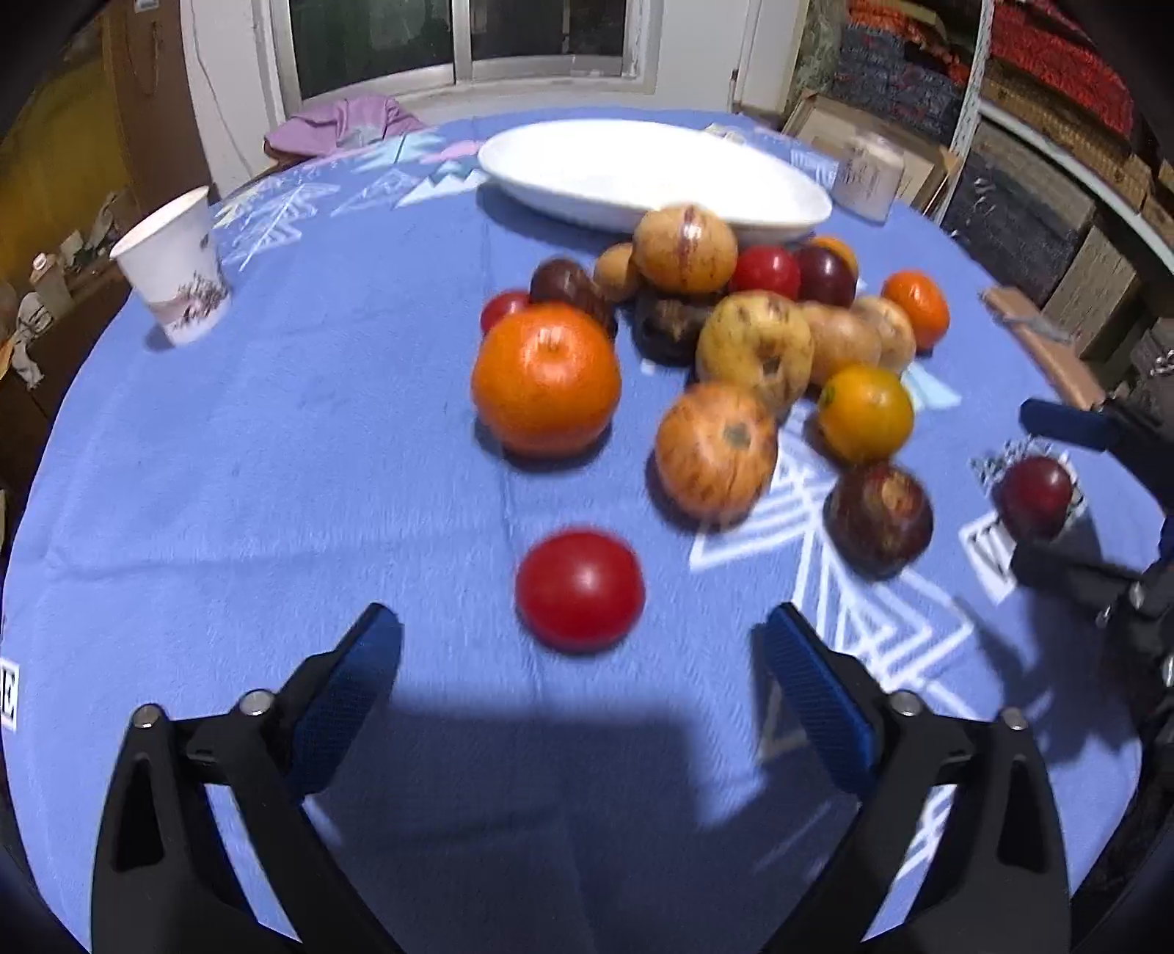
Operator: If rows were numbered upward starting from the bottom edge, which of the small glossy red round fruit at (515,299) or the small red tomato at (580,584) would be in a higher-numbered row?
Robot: The small glossy red round fruit.
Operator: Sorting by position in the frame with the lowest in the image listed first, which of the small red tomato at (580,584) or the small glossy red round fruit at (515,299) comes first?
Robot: The small red tomato.
